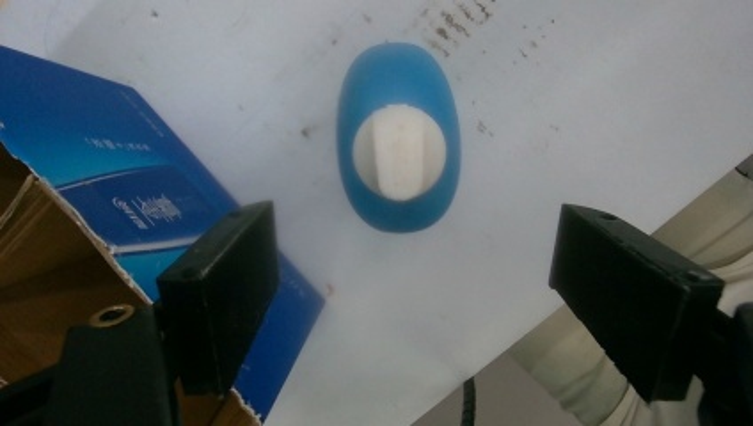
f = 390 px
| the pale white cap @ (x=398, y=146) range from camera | 126 millimetres |
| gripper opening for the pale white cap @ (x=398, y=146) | 31 millimetres |
